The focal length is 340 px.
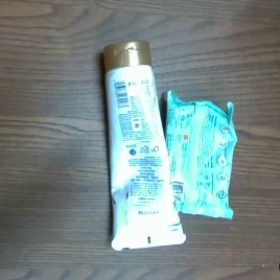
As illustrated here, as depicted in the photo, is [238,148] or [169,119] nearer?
[169,119]

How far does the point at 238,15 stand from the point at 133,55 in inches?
6.13

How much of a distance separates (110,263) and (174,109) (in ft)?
0.591

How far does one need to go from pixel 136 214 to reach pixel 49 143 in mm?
116

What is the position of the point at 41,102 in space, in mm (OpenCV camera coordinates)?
(-105, -41, 350)

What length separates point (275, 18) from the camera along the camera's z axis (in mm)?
416

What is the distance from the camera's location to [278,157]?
0.419 metres

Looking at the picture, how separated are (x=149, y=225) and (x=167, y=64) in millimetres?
176

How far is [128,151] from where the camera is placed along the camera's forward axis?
34.3 cm

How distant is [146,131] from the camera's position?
0.336 m

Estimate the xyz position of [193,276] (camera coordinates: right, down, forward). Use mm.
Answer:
(58, 152, 396)

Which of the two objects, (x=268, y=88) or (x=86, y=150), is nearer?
(x=86, y=150)

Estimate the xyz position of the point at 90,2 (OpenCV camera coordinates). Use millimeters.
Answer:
(-55, -151, 361)

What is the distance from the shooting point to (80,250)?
1.194ft

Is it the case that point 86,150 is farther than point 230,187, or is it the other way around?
point 230,187

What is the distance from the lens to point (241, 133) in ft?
1.336

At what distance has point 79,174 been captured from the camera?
0.362 metres

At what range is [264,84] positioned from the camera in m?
0.414

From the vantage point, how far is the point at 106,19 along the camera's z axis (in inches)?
14.41

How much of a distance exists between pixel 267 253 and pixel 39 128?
11.73 inches

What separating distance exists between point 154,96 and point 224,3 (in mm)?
156
